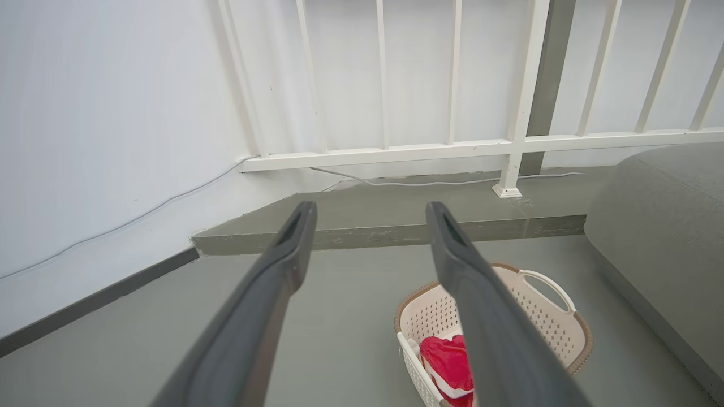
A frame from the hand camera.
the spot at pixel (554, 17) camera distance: 0.82 m
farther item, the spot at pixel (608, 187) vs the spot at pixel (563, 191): The spot at pixel (563, 191)
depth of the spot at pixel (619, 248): 0.54 m
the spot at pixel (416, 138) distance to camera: 1.06 m
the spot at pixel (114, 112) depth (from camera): 0.62 m
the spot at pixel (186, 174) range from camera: 0.77 m
